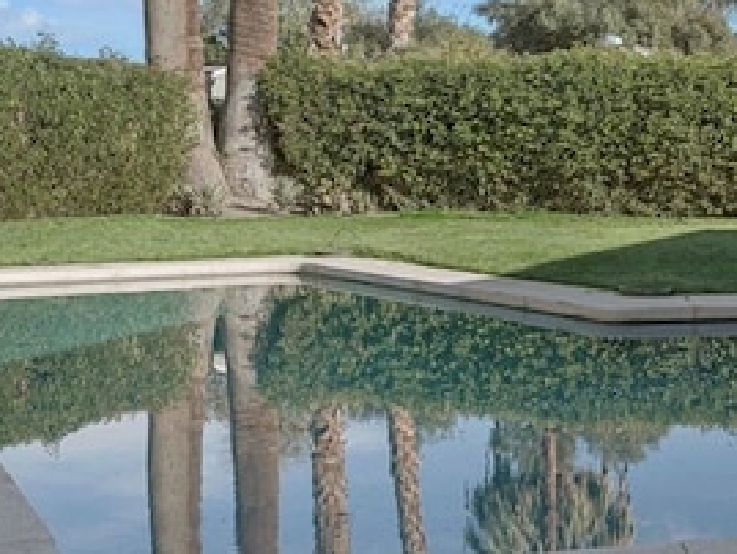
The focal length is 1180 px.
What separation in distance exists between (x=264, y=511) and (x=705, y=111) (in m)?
10.8

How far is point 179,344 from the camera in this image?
824 centimetres

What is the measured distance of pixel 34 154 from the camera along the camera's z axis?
14.3 meters

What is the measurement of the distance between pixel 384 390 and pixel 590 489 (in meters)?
2.15

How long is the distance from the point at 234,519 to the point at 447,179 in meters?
11.3

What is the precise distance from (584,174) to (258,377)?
8503 millimetres

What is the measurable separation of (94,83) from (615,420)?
10.3m

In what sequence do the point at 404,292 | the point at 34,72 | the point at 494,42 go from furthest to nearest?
the point at 494,42, the point at 34,72, the point at 404,292

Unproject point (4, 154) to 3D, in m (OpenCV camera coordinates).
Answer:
(-4.05, -1.39, 14.05)

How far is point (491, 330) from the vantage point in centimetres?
813

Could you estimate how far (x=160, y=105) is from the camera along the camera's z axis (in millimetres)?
15152

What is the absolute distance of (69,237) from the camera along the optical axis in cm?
1253

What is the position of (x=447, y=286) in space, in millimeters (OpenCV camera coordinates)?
(629, 73, 9255)

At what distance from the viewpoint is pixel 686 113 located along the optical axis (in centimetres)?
1410

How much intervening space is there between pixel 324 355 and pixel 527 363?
137 centimetres

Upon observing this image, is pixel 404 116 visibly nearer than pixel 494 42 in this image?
Yes

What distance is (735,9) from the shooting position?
1305 inches

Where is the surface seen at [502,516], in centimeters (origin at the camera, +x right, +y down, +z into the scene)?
(51, 91, 449)

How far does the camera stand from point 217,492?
494 centimetres

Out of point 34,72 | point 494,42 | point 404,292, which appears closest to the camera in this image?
point 404,292

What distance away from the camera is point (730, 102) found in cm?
1390

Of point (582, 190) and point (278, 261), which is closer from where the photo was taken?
point (278, 261)

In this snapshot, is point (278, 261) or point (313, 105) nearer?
point (278, 261)
